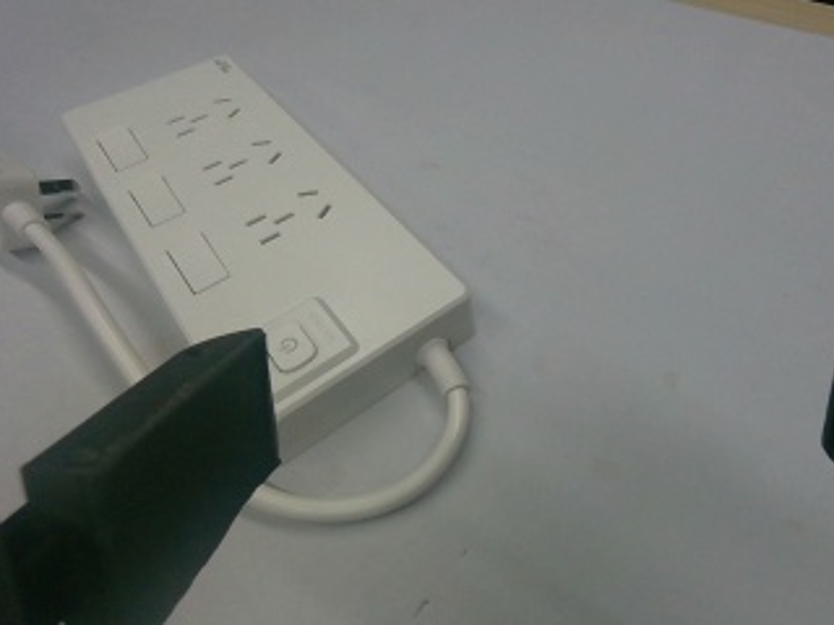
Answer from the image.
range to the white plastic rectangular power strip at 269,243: 21.1 centimeters.
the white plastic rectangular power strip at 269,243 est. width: 8.6 centimeters.
